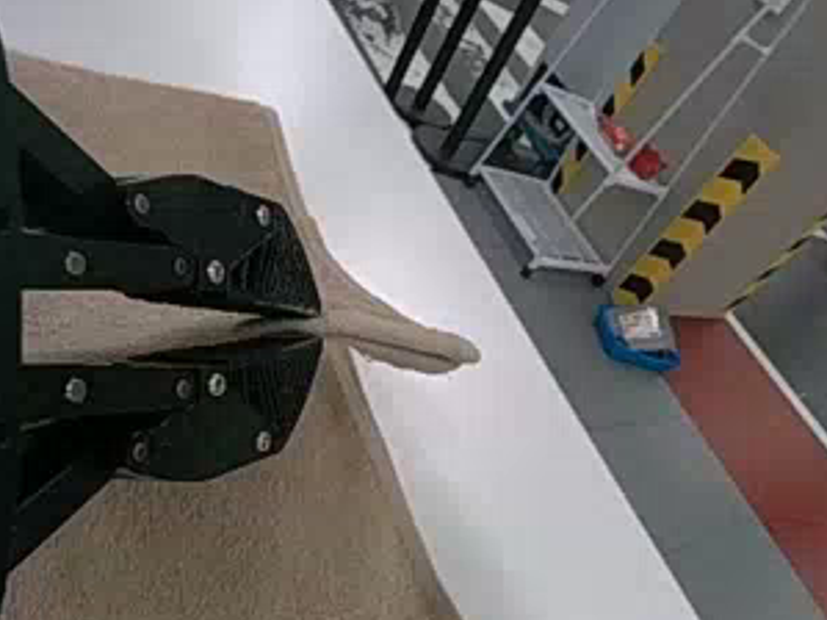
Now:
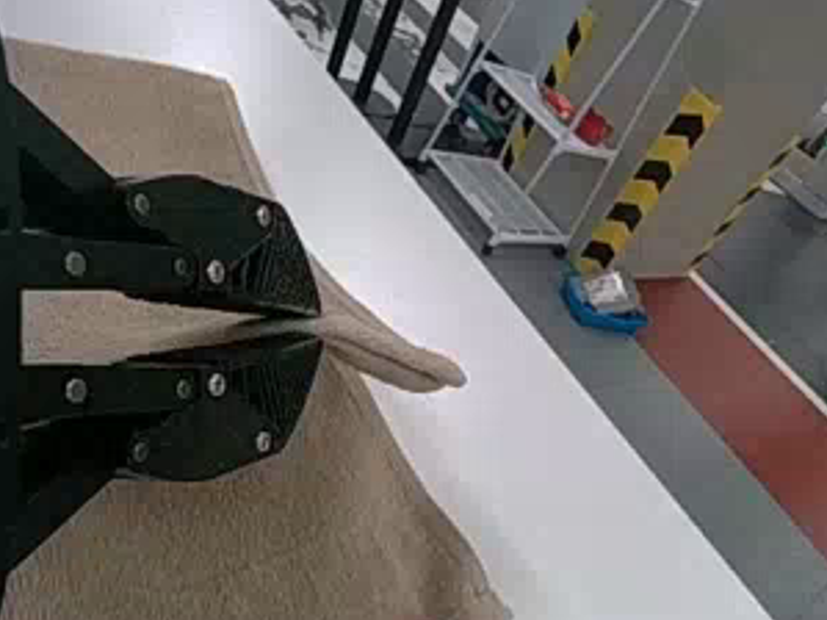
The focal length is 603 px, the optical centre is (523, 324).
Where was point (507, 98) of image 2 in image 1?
[563, 121]
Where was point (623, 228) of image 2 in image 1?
[665, 264]
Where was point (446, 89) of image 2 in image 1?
[505, 106]
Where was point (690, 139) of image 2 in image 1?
[743, 184]
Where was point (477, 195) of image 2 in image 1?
[522, 215]
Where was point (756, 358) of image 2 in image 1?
[785, 411]
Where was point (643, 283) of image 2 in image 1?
[678, 321]
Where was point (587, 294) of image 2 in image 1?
[621, 328]
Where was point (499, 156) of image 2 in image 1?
[548, 177]
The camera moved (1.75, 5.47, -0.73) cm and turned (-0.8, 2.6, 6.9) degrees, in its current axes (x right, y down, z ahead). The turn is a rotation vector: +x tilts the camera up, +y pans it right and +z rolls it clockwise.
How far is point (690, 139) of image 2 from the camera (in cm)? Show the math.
In image 1: (743, 184)
Lens distortion: small
Without the rotation = (743, 184) rotated by (0.8, -2.6, -6.9) degrees = (695, 154)
Parallax in y = 154 - 139 = 15 px
Pixels from centre = 154 - 324 = -170 px
Depth = (focal length * move down - pixels from centre * move ahead) / parallax = (603 * 5.47 - (-170) * (-0.73)) / 15 = (3298.41 - 124.1) / 15 = 3174.31 / 15 = 211.6 cm
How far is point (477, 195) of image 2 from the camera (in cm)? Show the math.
In image 1: (522, 215)
Lens distortion: small
Without the rotation = (522, 215) rotated by (0.8, -2.6, -6.9) degrees = (481, 209)
Parallax in y = 209 - 195 = 14 px
Pixels from centre = 209 - 324 = -115 px
Depth = (focal length * move down - pixels from centre * move ahead) / parallax = (603 * 5.47 - (-115) * (-0.73)) / 14 = (3298.41 - 83.95) / 14 = 3214.46 / 14 = 229.6 cm
